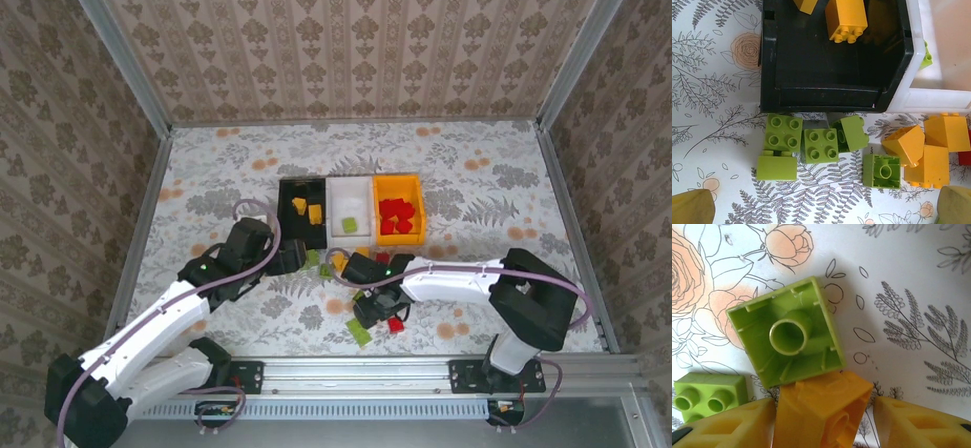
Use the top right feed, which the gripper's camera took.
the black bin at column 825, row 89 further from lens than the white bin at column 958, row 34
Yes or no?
No.
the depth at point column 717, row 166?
Depth: 19 centimetres.
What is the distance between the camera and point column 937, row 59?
About 30 centimetres from the camera.
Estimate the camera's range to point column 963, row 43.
It's about 26 centimetres away.
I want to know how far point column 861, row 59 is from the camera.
Depth: 25 centimetres.
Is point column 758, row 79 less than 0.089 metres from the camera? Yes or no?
No.
